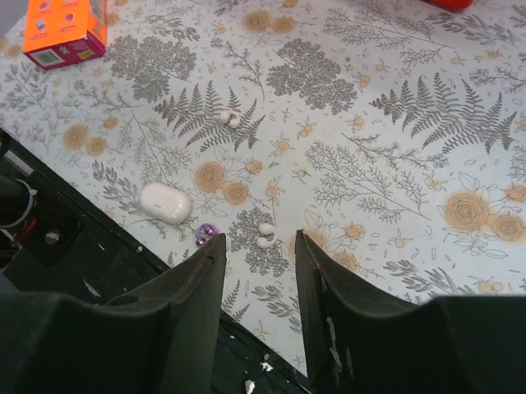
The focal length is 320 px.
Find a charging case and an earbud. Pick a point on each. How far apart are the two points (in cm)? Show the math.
Charging case: at (165, 203), depth: about 37.4 cm
Earbud: at (265, 229), depth: about 35.7 cm
Offset across the image: about 12.0 cm
Depth offset = 37.4 - 35.7 = 1.7 cm
Straight-line distance = sqrt(offset across the image^2 + depth offset^2) = sqrt(12.0^2 + 1.7^2) = 12.1 cm
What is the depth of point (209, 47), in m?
0.456
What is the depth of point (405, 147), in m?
0.368
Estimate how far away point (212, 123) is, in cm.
42.1
